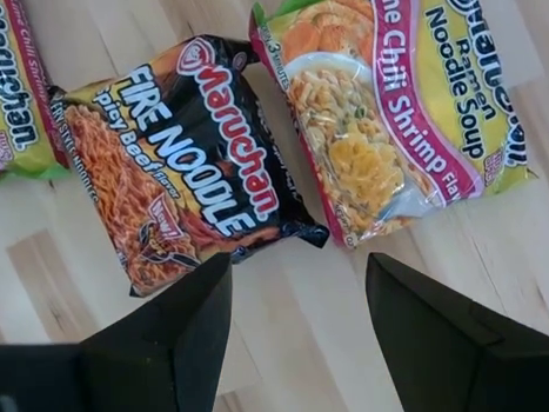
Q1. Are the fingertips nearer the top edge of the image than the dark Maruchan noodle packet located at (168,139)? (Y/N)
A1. N.

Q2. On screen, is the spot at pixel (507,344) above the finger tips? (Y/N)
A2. N.

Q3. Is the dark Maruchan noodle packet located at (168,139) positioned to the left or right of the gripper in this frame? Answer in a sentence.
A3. The side of the gripper that the dark Maruchan noodle packet located at (168,139) is on is the left.

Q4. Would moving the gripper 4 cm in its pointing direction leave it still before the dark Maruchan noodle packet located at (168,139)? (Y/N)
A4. Y

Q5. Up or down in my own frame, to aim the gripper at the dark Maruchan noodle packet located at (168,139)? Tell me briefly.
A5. It's up in the gripper's frame.

